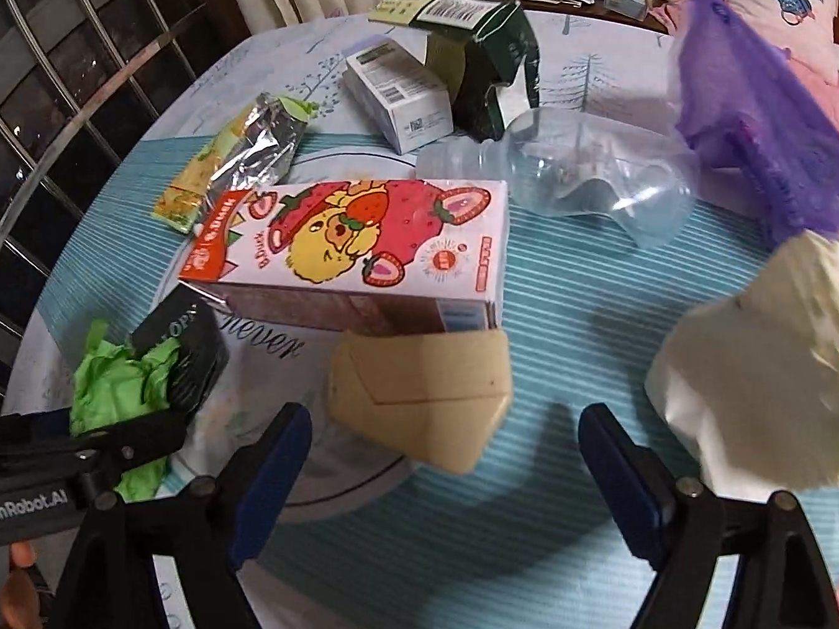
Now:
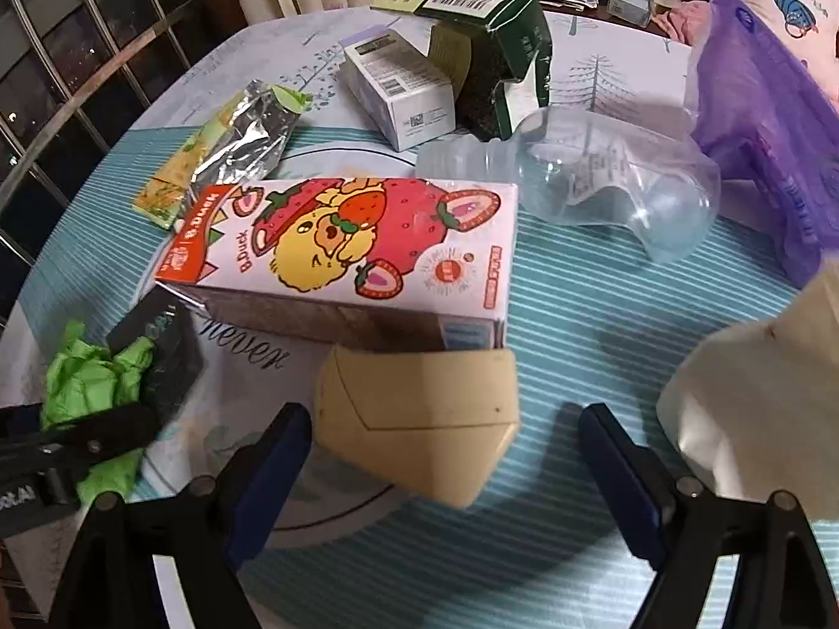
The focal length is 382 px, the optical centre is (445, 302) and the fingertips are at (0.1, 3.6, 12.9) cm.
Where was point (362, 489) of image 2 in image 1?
[372, 464]
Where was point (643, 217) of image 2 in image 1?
[627, 206]
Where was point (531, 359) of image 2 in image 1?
[525, 341]
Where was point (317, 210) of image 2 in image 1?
[327, 211]
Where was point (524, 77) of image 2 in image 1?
[513, 81]
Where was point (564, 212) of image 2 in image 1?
[552, 205]
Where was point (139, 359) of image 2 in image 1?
[167, 357]
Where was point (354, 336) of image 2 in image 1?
[363, 322]
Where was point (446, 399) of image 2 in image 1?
[445, 375]
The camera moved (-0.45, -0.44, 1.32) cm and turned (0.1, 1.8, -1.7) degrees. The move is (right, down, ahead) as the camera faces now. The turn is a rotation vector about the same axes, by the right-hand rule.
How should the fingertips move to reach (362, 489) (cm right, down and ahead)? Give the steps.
Same point in image 1: (372, 464)
Lens distortion: too large to triangulate
Depth by eye ≈ 11.7 cm
Right of the camera ≈ -2.8 cm
Down from the camera ≈ 6.4 cm
Offset = (right, down, depth) − fingertips = (-2.8, 6.4, 11.7) − (0.1, 3.6, 12.9) = (-2.9, 2.8, -1.2) cm
Is that point where the fingertips would close? no
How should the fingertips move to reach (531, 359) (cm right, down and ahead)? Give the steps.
Same point in image 1: (525, 341)
Lens distortion: small
Corrected for the turn = (525, 341) rotated by (-0.1, -1.8, 1.7) degrees = (511, 344)
Parallax in x = 511 − 531 = -20 px
Pixels from centre = 511 − 445 = 66 px
Depth = (focal length × move right − pixels from centre × move ahead) ÷ parallax = (382 × (-0.45) − 66 × 1.32) ÷ (-20) = (-171.9 − 87.12) ÷ (-20) = -259.02 ÷ (-20) = 13.0 cm
Right of the camera = (x − centre x) × depth ÷ focal length = (531 − 445) × 13.0 ÷ 382 = 2.9 cm
Down from the camera = (y − centre y) × depth ÷ focal length = (359 − 302) × 13.0 ÷ 382 = 1.9 cm
Offset = (right, down, depth) − fingertips = (2.9, 1.9, 13.0) − (0.1, 3.6, 12.9) = (2.8, -1.7, 0.1) cm
Is that point where the fingertips would close? maybe
